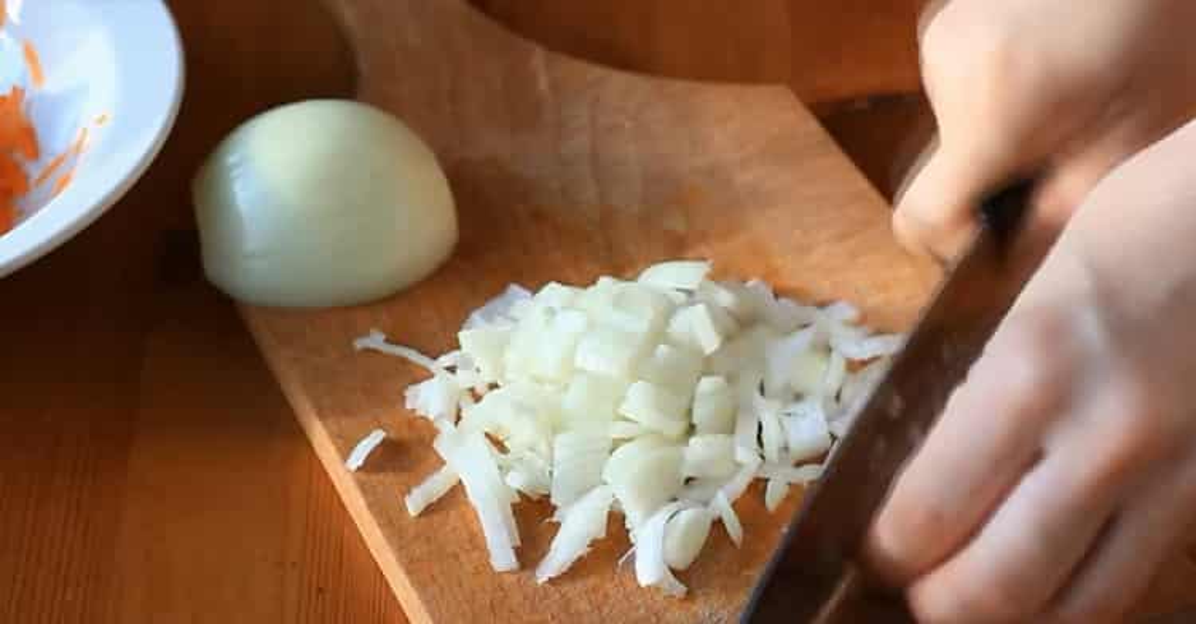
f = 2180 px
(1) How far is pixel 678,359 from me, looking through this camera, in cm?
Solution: 61.0 centimetres.
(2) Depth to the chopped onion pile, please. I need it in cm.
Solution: 59.6 centimetres.
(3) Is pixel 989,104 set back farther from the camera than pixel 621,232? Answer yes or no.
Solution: No.
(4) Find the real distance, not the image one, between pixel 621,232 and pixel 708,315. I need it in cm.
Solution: 6.4 centimetres.
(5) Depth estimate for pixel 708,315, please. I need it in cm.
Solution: 61.6 centimetres.
